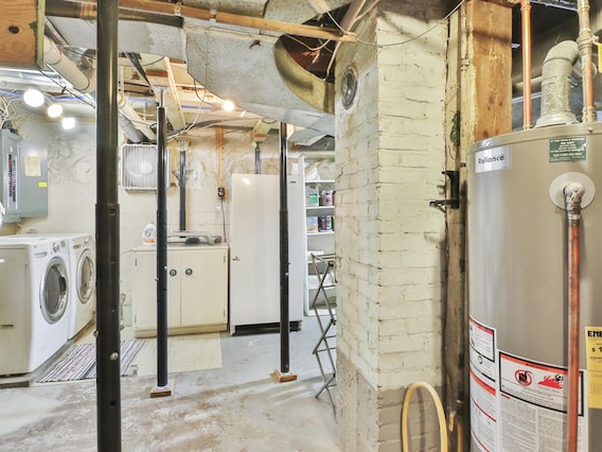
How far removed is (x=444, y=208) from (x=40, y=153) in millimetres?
4365

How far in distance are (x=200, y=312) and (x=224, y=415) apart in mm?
1596

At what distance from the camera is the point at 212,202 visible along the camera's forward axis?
4294 millimetres

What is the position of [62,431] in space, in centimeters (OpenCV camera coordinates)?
(-147, 126, 205)

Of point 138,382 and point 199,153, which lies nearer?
point 138,382

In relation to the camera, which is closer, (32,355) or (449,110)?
(449,110)

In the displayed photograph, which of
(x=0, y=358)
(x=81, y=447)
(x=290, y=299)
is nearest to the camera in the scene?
(x=81, y=447)

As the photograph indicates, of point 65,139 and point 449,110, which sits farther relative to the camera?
point 65,139

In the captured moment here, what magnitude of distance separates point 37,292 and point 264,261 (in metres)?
2.01

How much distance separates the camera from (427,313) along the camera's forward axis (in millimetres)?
1426

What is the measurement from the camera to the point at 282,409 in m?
2.27

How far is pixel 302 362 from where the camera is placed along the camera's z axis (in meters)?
2.98

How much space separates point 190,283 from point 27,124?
2711mm

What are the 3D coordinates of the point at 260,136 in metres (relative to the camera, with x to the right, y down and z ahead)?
(-0.50, -1.10, 4.03)

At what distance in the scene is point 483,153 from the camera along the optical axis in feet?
3.39

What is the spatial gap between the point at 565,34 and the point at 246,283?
3.23 m

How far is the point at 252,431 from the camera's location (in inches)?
80.3

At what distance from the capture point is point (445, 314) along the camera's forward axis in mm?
1435

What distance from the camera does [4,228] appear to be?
376 centimetres

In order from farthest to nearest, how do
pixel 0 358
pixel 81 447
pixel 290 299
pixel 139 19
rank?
pixel 290 299
pixel 0 358
pixel 81 447
pixel 139 19

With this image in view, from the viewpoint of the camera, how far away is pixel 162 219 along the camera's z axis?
96.1 inches

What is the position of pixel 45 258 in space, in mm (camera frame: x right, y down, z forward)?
(-2178, 276, 2847)

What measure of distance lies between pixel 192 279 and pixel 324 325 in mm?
1642
